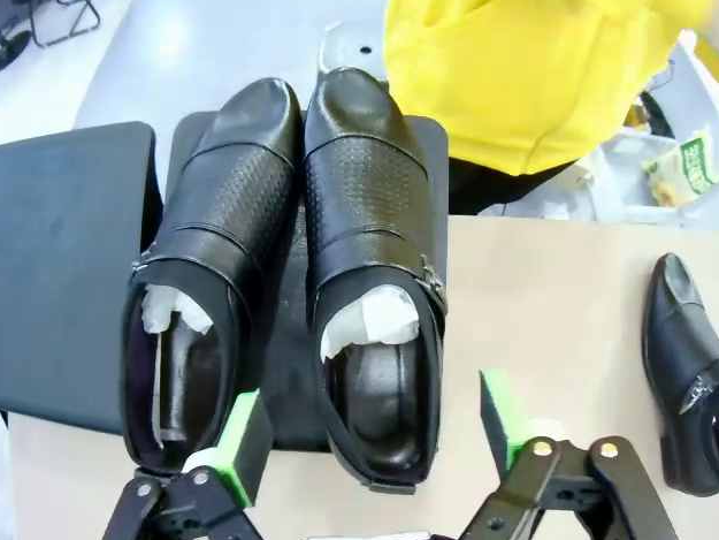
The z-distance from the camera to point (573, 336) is 382 millimeters.
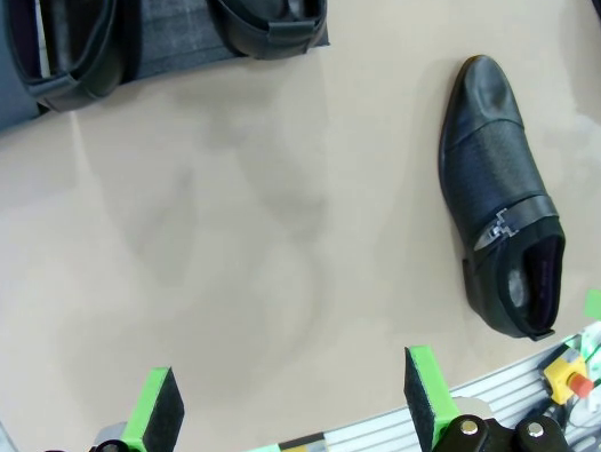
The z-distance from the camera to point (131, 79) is 276 millimeters.
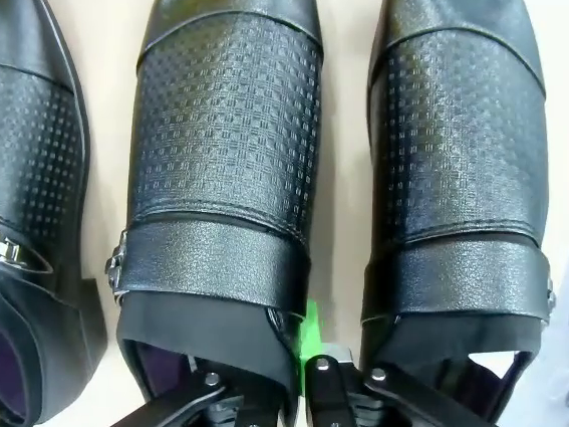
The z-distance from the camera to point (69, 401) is 181 millimeters.
